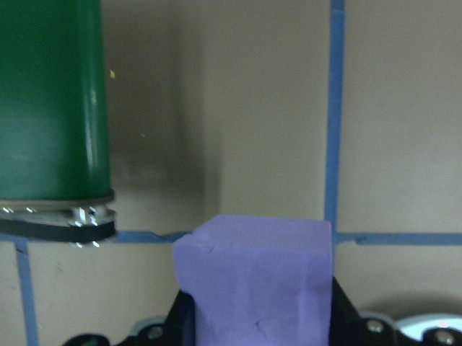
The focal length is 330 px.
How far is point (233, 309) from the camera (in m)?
0.134
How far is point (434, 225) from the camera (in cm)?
25.4
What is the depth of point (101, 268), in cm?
26.6
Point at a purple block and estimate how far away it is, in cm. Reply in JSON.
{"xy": [255, 273], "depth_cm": 13.0}
